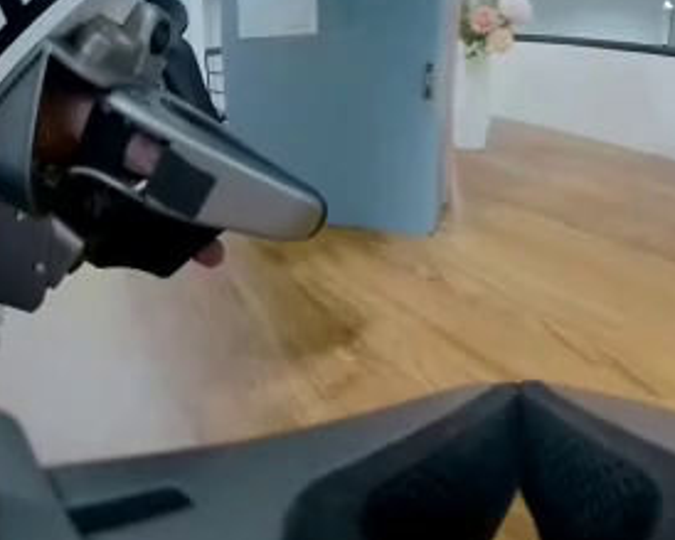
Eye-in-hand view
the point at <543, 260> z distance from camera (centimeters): 31.9
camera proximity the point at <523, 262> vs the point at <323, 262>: point at <523, 262>
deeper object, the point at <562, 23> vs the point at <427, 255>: point at <562, 23>
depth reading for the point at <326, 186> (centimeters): 41.0
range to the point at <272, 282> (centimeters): 35.7
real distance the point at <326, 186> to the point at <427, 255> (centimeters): 13.4
